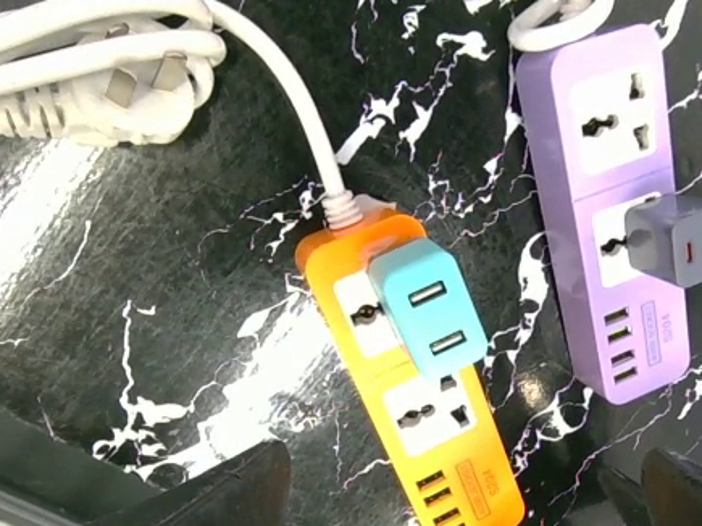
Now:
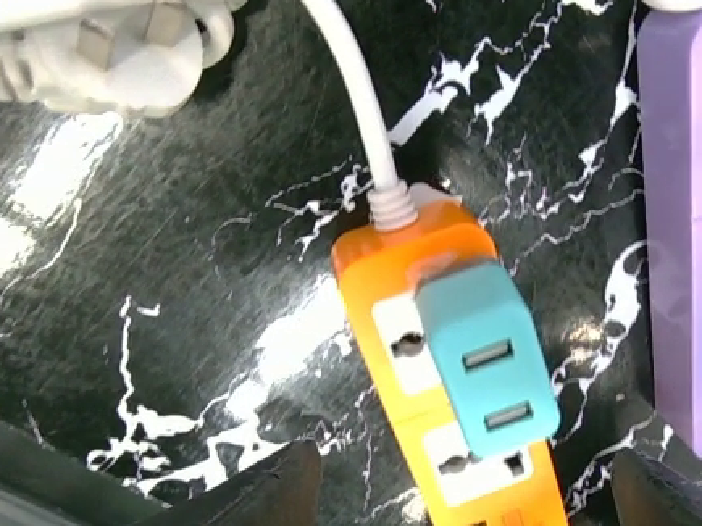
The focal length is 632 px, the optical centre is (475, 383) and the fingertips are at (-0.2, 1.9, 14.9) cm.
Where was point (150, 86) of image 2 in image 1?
[158, 119]
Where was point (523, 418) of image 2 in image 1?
[459, 343]
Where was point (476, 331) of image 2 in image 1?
[417, 274]
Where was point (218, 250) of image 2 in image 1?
[203, 257]
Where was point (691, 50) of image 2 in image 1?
[551, 76]
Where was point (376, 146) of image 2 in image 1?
[326, 163]
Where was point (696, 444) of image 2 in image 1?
[607, 391]
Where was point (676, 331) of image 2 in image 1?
[581, 305]
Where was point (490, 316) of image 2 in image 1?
[426, 262]
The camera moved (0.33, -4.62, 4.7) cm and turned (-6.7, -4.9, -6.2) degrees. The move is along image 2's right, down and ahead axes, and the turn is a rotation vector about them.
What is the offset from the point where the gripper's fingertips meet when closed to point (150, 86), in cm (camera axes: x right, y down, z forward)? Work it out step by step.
Same point in image 1: (158, 119)
Lens distortion: small
With the camera's turn undone = (158, 119) rotated by (6.7, 4.9, 6.2) degrees = (241, 8)
Parallax in x = 241 - 150 = 91 px
Pixels from centre = 241 - 475 = -234 px
Depth = (focal length × move right - pixels from centre × move ahead) / parallax = (632 × 0.33 - (-234) × 4.7) / 91 = (208.56 - (-1099.8)) / 91 = 1308.36 / 91 = 14.4 cm
Right of the camera ≈ -7.5 cm
Down from the camera ≈ -6.9 cm
From the fingertips = (right, down, depth) - fingertips = (-7.5, -6.9, 14.4) - (-0.2, 1.9, 14.9) = (-7.3, -8.8, -0.5) cm
Between the fingers? no
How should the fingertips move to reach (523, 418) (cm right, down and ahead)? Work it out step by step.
Same point in image 1: (459, 343)
Lens distortion: small
With the camera's turn undone = (459, 343) rotated by (6.7, 4.9, 6.2) degrees = (522, 269)
Parallax in y = 269 - 418 = -149 px
Pixels from centre = 269 - 383 = -114 px
Depth = (focal length × move down - pixels from centre × move ahead) / parallax = (632 × (-4.62) - (-114) × 4.7) / (-149) = (-2919.84 - (-535.8)) / (-149) = -2384.04 / (-149) = 16.0 cm
Right of the camera = (x - centre x) × depth / focal length = (523 - 475) × 16.0 / 632 = 1.2 cm
Down from the camera = (y - centre y) × depth / focal length = (418 - 383) × 16.0 / 632 = 0.9 cm
From the fingertips = (right, down, depth) - fingertips = (1.2, 0.9, 16.0) - (-0.2, 1.9, 14.9) = (1.4, -1.0, 1.1) cm
Between the fingers? maybe
